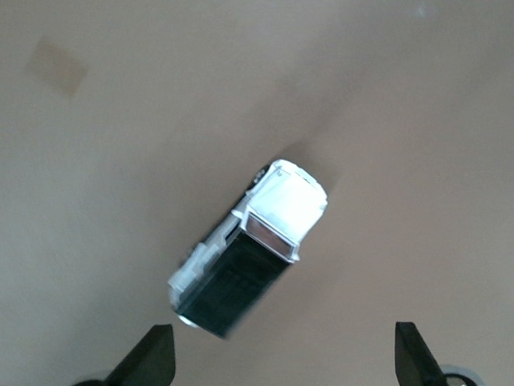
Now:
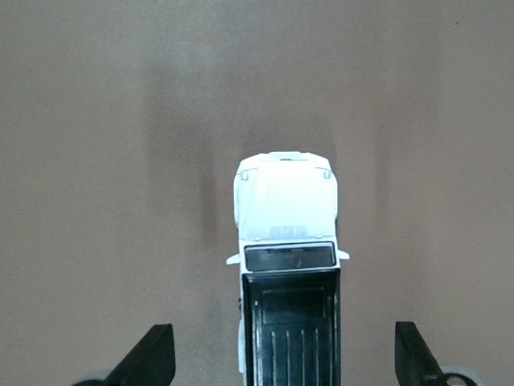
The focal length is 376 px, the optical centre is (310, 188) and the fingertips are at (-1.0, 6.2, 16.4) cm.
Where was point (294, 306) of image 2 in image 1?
[253, 266]
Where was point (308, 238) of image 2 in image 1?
[284, 233]
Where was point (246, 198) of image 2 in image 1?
[270, 186]
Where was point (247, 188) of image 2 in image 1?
[276, 181]
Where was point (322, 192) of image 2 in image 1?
[311, 213]
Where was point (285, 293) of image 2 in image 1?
[253, 255]
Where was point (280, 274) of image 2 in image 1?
[259, 243]
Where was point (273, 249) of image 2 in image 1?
[263, 225]
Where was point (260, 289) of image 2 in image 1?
[243, 244]
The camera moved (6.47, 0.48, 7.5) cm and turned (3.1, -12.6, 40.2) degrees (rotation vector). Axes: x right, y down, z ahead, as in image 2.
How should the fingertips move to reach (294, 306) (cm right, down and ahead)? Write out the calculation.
Same point in image 1: (253, 266)
Lens distortion: small
Without the rotation = (253, 266) rotated by (-3.1, 12.6, -40.2) degrees = (401, 277)
Disparity in x = 401 − 294 = 107 px
Pixels from centre = 401 − 310 = 91 px
Depth = (focal length × move right − pixels from centre × move ahead) / disparity = (376 × 6.47 − 91 × 7.5) / 107 = (2432.72 − 682.5) / 107 = 1750.22 / 107 = 16.4 cm
Right of the camera = (x − centre x) × depth / focal length = (294 − 310) × 16.4 / 376 = -0.7 cm
Down from the camera = (y − centre y) × depth / focal length = (306 − 188) × 16.4 / 376 = 5.1 cm
From the fingertips = (right, down, depth) − fingertips = (-0.7, 5.1, 16.4) − (-1.0, 6.2, 16.4) = (0.3, -1.1, 0.0) cm
Between the fingers? maybe
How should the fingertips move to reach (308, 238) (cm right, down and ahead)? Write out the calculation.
Same point in image 1: (284, 233)
Lens distortion: small
Without the rotation = (284, 233) rotated by (-3.1, 12.6, -40.2) degrees = (404, 231)
Disparity in x = 404 − 308 = 96 px
Pixels from centre = 404 − 310 = 94 px
Depth = (focal length × move right − pixels from centre × move ahead) / disparity = (376 × 6.47 − 94 × 7.5) / 96 = (2432.72 − 705) / 96 = 1727.72 / 96 = 18.0 cm
Right of the camera = (x − centre x) × depth / focal length = (308 − 310) × 18.0 / 376 = -0.1 cm
Down from the camera = (y − centre y) × depth / focal length = (238 − 188) × 18.0 / 376 = 2.4 cm
From the fingertips = (right, down, depth) − fingertips = (-0.1, 2.4, 18.0) − (-1.0, 6.2, 16.4) = (0.9, -3.8, 1.6) cm
Between the fingers? no
